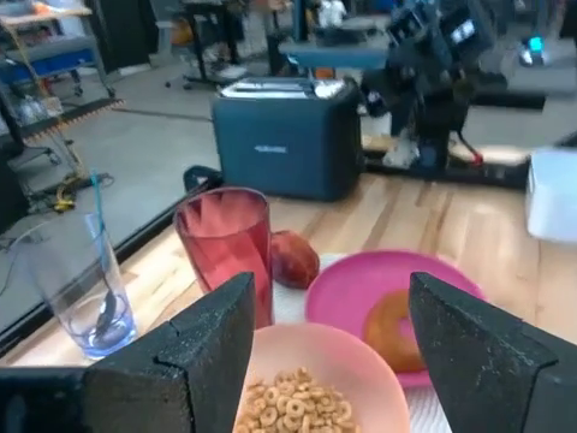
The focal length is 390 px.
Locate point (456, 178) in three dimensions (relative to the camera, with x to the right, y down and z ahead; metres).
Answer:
(0.301, -0.068, 0.690)

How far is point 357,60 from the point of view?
1.038 metres

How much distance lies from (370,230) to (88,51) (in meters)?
5.077

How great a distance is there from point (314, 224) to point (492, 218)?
0.278 meters

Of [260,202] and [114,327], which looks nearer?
[260,202]

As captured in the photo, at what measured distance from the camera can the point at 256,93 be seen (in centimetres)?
63.2

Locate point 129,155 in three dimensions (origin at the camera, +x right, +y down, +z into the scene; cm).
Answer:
(-132.2, -50.3, 326.0)

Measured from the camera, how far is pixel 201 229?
0.398m

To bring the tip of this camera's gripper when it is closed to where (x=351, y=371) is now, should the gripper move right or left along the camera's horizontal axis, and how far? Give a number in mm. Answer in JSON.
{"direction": "right", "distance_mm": 43}

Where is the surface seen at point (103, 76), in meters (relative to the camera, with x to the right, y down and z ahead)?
(-2.263, -1.718, 4.815)

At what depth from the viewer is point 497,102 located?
0.968 m

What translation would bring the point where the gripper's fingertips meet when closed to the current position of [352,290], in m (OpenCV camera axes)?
(0.066, 0.070, 0.364)

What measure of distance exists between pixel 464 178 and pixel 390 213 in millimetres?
169

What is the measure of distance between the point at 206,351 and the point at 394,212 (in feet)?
1.964

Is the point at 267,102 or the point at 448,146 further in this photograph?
the point at 448,146

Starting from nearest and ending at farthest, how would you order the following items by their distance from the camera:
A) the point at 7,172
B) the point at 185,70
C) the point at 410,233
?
the point at 410,233 < the point at 7,172 < the point at 185,70

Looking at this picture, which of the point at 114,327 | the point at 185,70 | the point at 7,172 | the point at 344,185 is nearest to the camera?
the point at 114,327

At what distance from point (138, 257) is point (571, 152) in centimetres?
68.0

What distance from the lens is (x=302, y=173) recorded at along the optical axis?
2.107 ft

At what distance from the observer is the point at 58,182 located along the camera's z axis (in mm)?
2935

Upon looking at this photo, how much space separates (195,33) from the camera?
473.0cm

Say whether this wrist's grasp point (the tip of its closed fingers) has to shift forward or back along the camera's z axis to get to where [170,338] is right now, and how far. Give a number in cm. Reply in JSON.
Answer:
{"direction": "back", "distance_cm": 4.2}

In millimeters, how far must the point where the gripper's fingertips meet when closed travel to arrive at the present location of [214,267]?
260

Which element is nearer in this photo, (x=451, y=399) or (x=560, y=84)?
(x=451, y=399)

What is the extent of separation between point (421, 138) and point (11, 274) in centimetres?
218.1

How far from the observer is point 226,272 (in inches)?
14.14

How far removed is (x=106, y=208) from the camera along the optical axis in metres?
2.533
